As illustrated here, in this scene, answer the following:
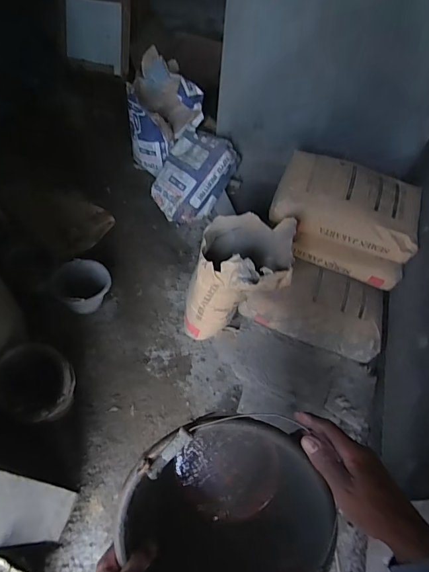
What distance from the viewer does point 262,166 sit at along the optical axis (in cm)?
235.5

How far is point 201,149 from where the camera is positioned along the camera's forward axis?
7.218 feet

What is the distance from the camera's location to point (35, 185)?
210.0 cm

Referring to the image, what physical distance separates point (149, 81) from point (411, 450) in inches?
90.10

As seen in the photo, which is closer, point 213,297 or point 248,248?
point 213,297

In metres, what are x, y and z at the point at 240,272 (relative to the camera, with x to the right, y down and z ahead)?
(0.088, -0.046, 1.342)

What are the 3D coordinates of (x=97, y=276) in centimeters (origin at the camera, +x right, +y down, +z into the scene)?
(-54.0, -4.0, 173.4)

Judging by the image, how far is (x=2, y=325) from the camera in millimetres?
1293

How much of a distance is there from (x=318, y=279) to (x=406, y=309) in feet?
1.21

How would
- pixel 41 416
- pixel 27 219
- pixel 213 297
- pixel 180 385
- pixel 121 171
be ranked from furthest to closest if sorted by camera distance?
1. pixel 121 171
2. pixel 27 219
3. pixel 180 385
4. pixel 213 297
5. pixel 41 416

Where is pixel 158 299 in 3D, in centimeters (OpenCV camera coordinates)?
(-28.3, 7.3, 191.1)

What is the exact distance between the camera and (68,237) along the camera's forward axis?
1993 mm

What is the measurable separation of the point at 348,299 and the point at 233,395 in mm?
655

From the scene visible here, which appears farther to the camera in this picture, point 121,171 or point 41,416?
point 121,171

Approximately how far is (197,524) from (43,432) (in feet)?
2.68

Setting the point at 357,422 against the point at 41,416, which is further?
the point at 357,422

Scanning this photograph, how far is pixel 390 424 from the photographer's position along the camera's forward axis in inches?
54.04

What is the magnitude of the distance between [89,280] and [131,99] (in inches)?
41.76

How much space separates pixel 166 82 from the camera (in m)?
2.27

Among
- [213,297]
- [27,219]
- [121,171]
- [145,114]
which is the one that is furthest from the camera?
[121,171]

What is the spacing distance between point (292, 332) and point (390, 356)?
15.37 inches

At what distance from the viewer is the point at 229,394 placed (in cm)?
162.8

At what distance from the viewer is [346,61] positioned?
6.024 feet
